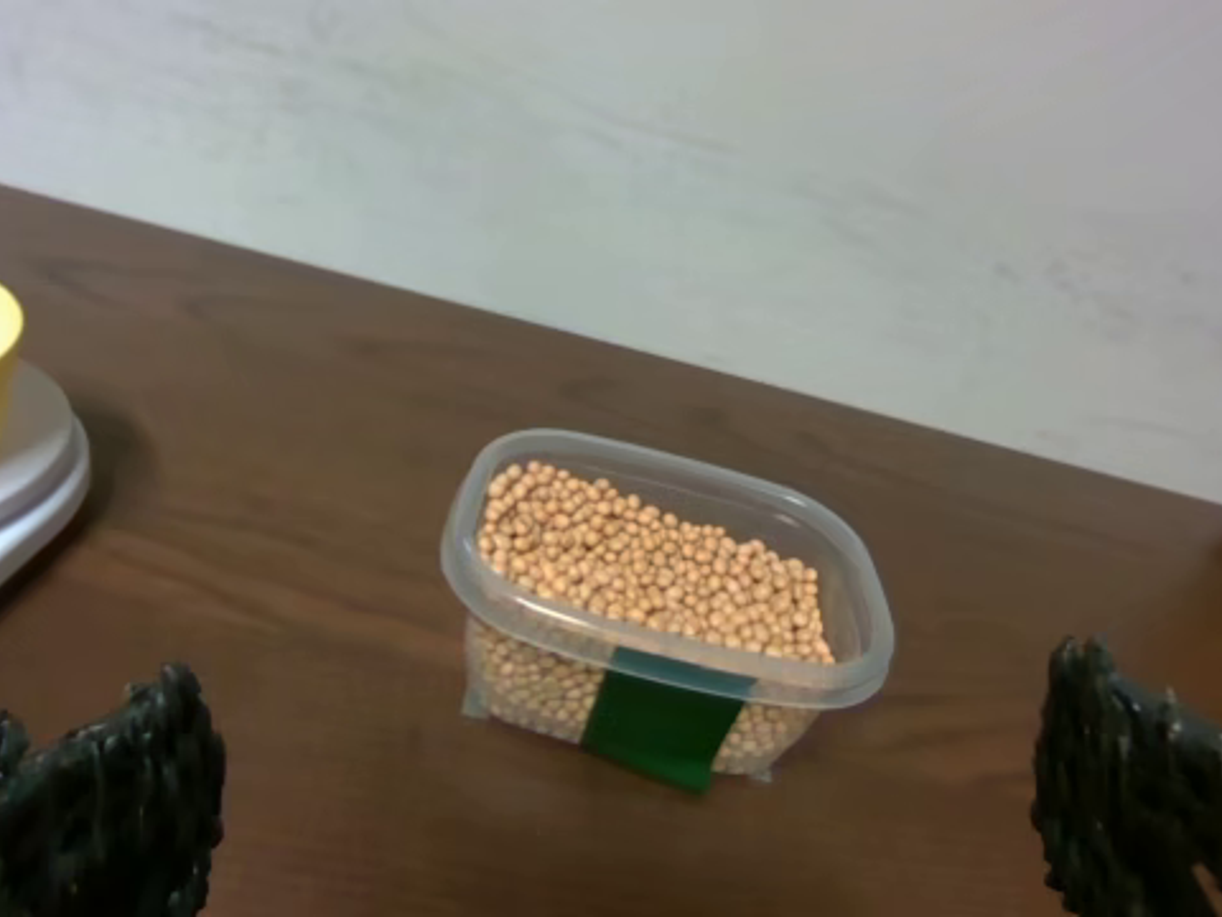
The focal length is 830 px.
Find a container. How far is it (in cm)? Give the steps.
Location: (548, 650)
Endpoints: (442, 558), (890, 654)
Size in the image = sqrt((890 - 442)^2 + (654 - 558)^2) = 458 px
True size ≈ 14.9 cm
Depth = focal length * true size / size in the image = 830 * 14.9 / 458 = 27.0 cm
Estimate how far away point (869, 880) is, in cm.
28.0
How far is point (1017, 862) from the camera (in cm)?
30.0
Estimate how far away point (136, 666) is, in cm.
28.3
